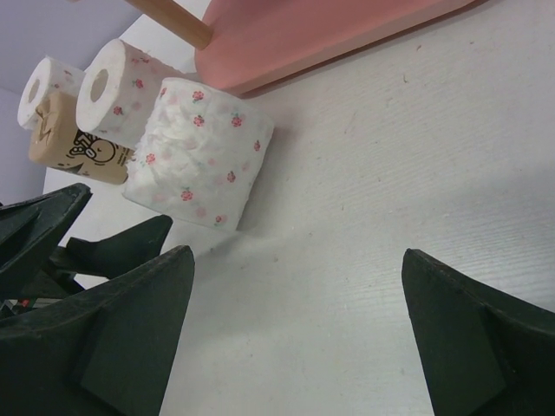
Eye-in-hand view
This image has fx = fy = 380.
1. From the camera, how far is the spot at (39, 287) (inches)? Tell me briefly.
The spot at (39, 287) is at a depth of 10.9 inches.
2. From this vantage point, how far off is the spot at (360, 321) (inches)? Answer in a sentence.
The distance between the camera and the spot at (360, 321) comes out to 11.0 inches.
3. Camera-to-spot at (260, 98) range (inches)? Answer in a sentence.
The spot at (260, 98) has a depth from the camera of 16.4 inches.
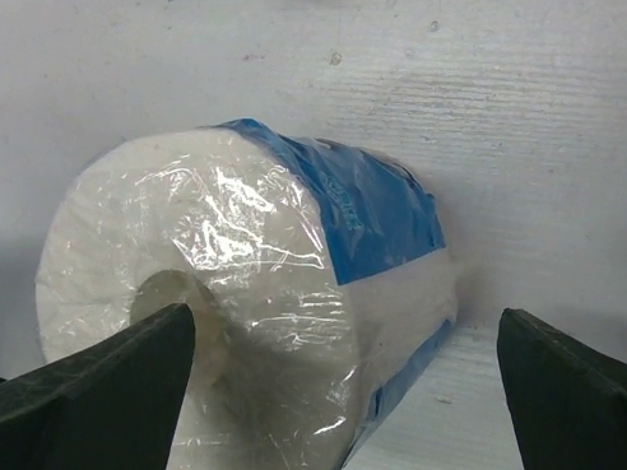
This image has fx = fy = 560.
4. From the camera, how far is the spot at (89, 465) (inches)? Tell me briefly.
The spot at (89, 465) is at a depth of 3.6 inches.
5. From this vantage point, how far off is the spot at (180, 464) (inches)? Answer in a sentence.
The distance between the camera and the spot at (180, 464) comes out to 6.0 inches.
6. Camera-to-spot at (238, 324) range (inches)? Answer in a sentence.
The spot at (238, 324) has a depth from the camera of 5.5 inches.
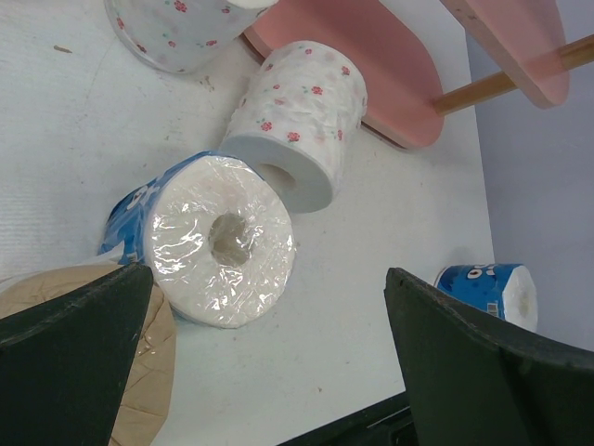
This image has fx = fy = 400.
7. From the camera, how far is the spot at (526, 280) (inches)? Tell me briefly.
The spot at (526, 280) is at a depth of 22.1 inches.
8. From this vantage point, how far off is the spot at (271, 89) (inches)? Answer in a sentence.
The distance between the camera and the spot at (271, 89) comes out to 13.0 inches.
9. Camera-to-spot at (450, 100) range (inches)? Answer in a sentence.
The spot at (450, 100) has a depth from the camera of 23.4 inches.
